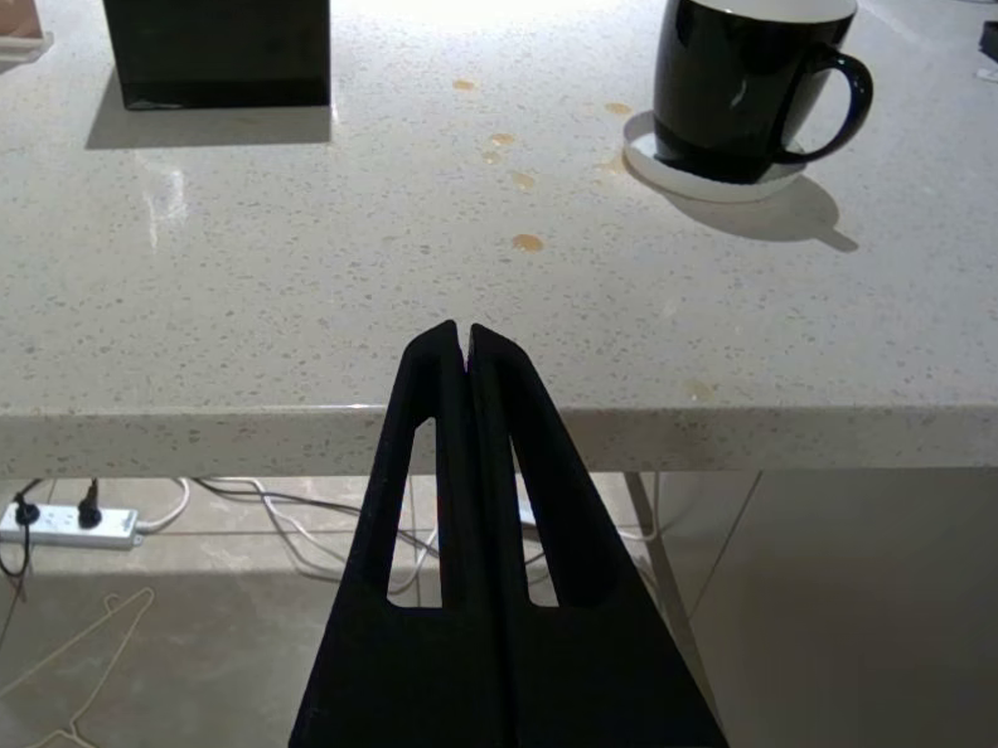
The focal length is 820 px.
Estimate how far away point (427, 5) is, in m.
0.696
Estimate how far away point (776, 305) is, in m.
0.392
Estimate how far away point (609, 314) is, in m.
0.384
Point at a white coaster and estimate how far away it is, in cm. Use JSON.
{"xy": [713, 192], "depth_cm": 45.9}
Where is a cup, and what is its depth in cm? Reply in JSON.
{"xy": [759, 22], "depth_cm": 40.2}
